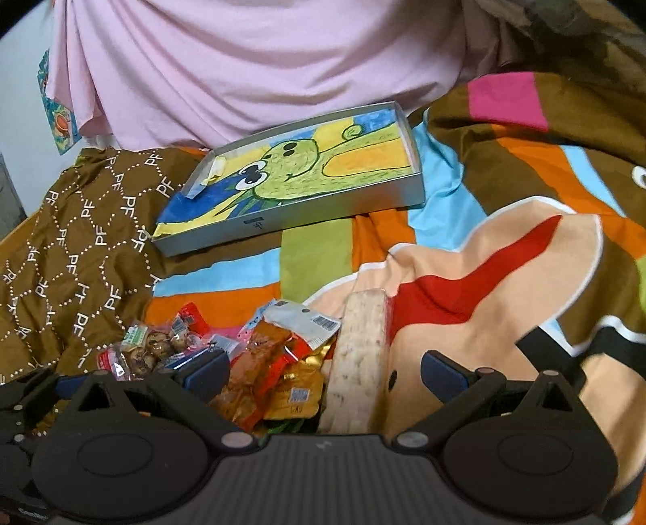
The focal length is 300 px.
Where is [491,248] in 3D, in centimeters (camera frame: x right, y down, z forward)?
(13.3, -2.6, 21.4)

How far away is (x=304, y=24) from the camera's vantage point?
0.38 metres

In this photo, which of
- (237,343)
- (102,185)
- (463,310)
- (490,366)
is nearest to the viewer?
(490,366)

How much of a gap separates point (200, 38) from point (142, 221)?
390 millimetres

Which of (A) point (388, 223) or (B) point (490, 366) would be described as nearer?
(B) point (490, 366)

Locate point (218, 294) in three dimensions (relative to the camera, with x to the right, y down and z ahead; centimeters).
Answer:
(-11.8, 1.5, 31.5)

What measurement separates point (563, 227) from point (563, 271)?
3.5 centimetres

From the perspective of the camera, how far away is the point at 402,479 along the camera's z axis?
4.4cm

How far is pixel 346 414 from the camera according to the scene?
17.2 cm

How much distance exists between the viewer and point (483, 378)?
0.268 feet

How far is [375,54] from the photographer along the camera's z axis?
0.41 meters

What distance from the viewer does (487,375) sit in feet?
0.27

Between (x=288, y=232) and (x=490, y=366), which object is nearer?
(x=490, y=366)

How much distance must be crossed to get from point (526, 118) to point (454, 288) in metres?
0.21

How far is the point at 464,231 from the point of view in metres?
0.26

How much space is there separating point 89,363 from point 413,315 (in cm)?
36.3

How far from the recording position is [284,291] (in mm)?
300
